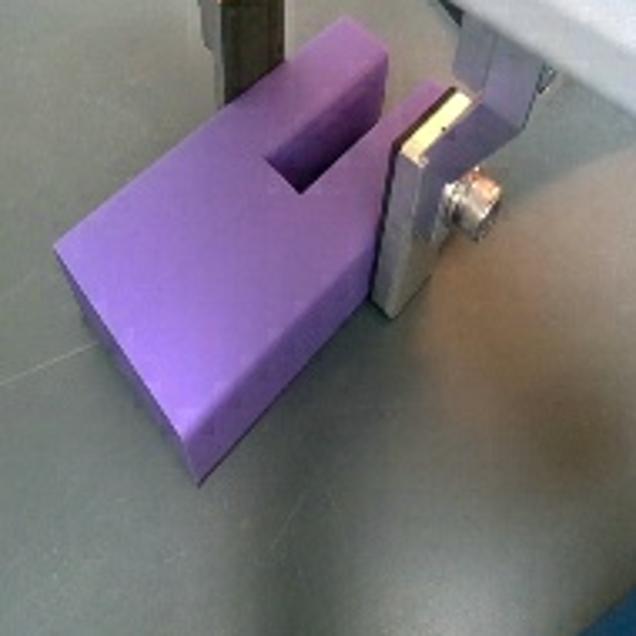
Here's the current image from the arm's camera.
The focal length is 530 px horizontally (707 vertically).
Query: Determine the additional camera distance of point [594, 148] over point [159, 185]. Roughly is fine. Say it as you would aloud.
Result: Thirty-four millimetres.
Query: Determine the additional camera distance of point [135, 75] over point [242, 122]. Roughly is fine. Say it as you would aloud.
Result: Thirty millimetres.
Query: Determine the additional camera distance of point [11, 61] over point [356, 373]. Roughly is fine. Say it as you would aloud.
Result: Forty-nine millimetres.
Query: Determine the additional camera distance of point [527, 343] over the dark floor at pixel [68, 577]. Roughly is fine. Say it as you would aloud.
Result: Thirty millimetres.
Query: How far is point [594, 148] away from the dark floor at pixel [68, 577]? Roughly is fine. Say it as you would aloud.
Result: One hundred seventy-two millimetres.
